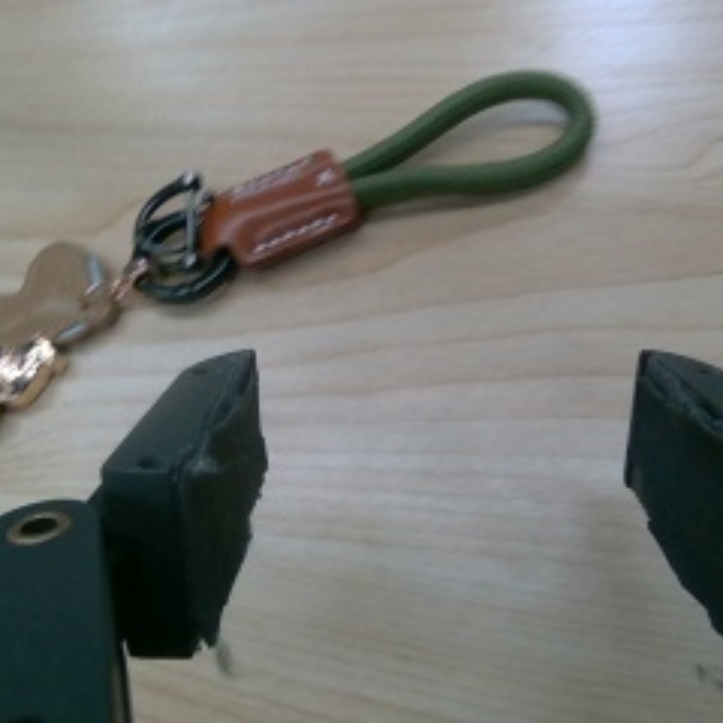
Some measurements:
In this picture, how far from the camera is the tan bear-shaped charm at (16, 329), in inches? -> I'd estimate 6.4 in.
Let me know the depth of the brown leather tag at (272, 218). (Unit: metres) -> Its depth is about 0.158 m.
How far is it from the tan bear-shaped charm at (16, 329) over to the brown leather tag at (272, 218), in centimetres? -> 7.1 cm or so.
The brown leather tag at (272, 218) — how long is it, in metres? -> I'd put the brown leather tag at (272, 218) at 0.038 m.
